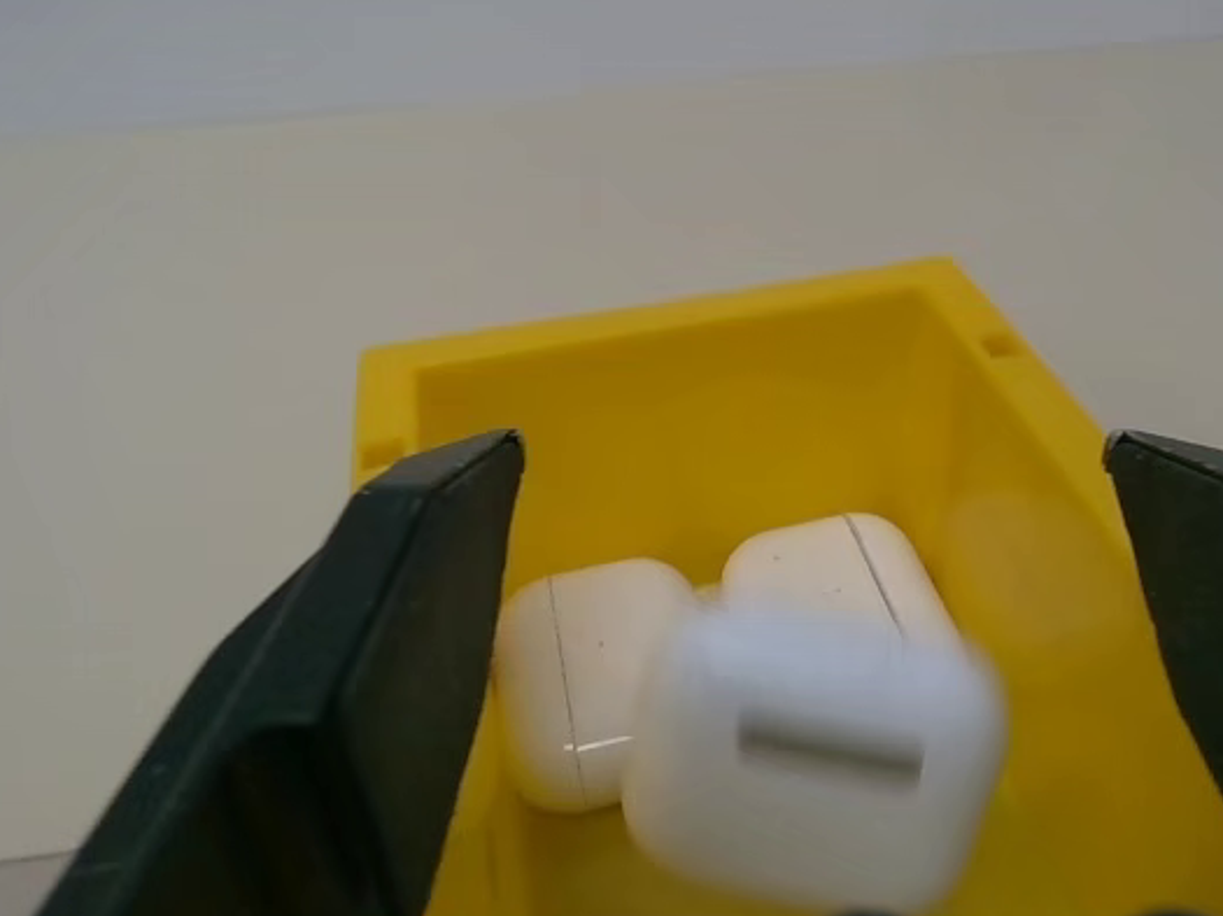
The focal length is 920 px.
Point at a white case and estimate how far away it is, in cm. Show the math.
Position in the image: (818, 754)
Endpoints: (638, 715), (986, 802)
Span in the image = sqrt((986 - 638)**2 + (802 - 715)**2) = 359 px
Actual span ~ 5.5 cm
Depth = focal length * actual span / span in the image = 920 * 5.5 / 359 = 14.1 cm
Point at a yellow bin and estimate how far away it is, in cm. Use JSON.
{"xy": [695, 474], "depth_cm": 18.7}
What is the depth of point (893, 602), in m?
0.175
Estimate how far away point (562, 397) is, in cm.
17.2
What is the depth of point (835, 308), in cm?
17.8
